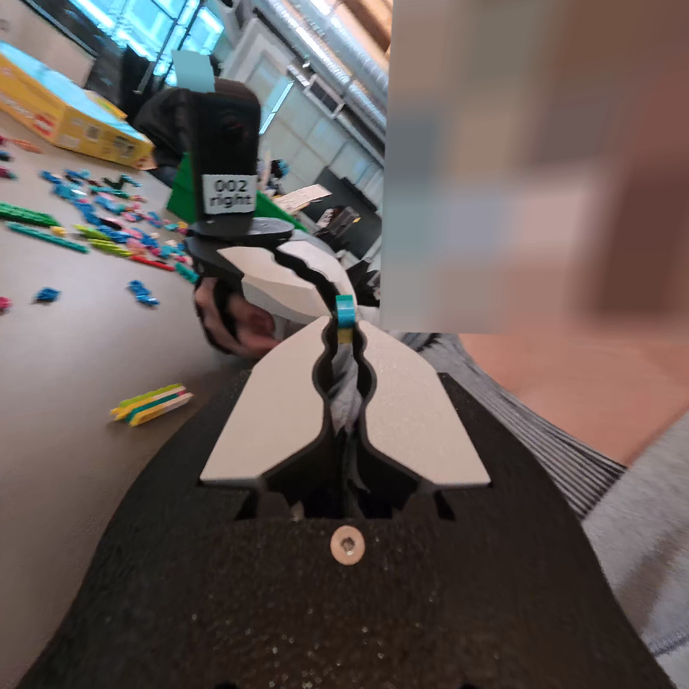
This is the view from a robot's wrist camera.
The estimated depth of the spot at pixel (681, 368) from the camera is 18.0 cm.
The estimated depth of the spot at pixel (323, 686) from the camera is 3.6 cm.
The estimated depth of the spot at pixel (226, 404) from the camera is 8.2 cm.
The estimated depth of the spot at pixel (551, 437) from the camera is 19.0 cm.
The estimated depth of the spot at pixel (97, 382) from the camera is 16.7 cm.
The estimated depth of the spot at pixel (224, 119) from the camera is 18.0 cm.
